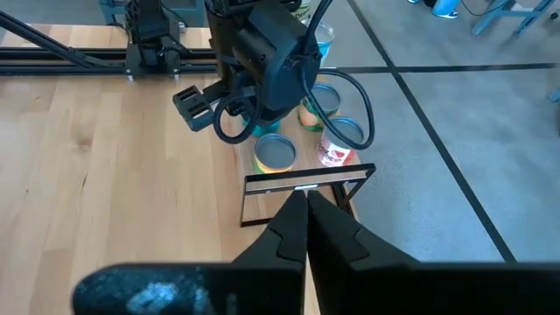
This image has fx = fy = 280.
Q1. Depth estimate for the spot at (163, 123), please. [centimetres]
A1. It's about 62.9 centimetres away.

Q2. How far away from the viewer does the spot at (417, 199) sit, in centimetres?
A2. I'd say 164.9 centimetres.

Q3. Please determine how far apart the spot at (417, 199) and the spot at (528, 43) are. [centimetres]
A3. Close to 260.7 centimetres.

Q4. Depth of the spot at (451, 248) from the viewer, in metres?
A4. Somewhere near 1.512 metres.

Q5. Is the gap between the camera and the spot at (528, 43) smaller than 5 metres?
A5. Yes

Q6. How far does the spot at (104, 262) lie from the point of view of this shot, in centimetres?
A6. About 46.1 centimetres.

